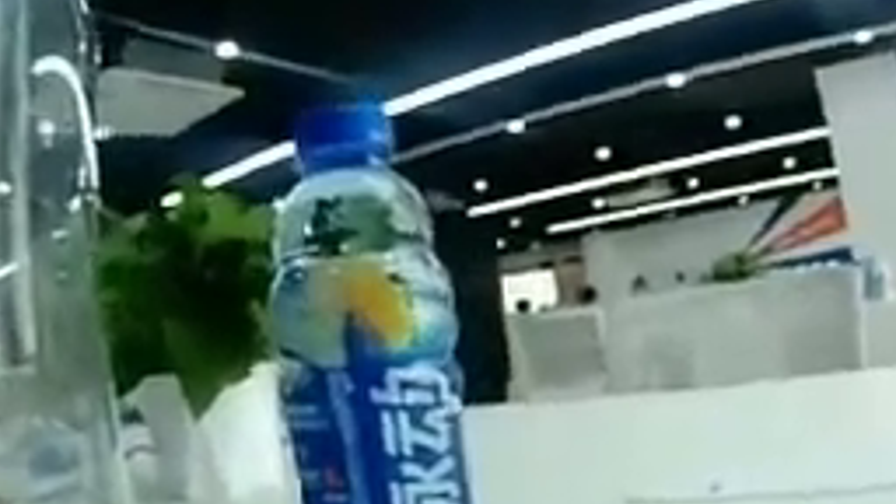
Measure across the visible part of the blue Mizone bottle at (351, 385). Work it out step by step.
Physical size ~ 6.4 cm
Edge pixels: (282, 395), (459, 372)
Size in pixels = sqrt((459 - 282)**2 + (395 - 372)**2) = 178 px
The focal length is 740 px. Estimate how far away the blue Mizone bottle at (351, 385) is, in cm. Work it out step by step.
Depth = focal length * physical size / size in pixels = 740 * 6.4 / 178 = 26.6 cm
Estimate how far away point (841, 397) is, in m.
0.788
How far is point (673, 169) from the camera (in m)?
5.058
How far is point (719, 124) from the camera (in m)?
5.035
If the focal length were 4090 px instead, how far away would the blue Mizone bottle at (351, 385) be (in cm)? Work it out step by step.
Depth = focal length * physical size / size in pixels = 4090 * 6.4 / 178 = 147.1 cm
